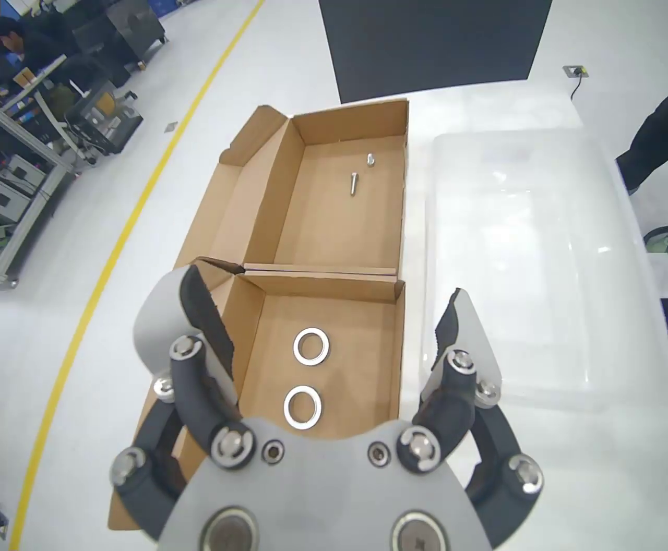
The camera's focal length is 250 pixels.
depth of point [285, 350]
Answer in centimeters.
Approx. 35.3 cm.
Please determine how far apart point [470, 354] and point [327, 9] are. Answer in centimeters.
Approx. 117.8 cm.
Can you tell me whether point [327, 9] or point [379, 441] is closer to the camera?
Point [379, 441].
